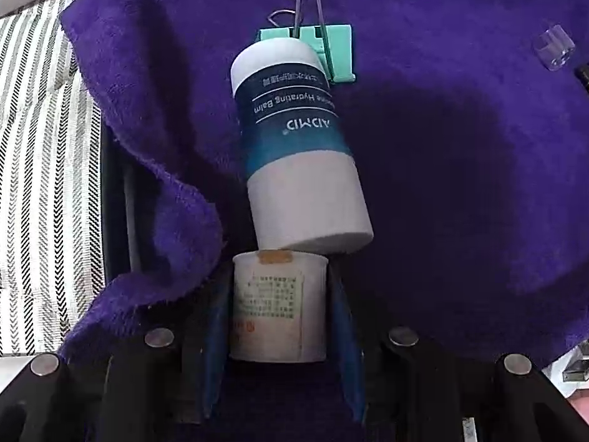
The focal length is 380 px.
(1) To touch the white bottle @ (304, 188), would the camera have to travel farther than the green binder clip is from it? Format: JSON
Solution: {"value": "no"}
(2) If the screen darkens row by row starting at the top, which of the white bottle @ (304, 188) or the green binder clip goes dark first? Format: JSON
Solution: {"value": "the green binder clip"}
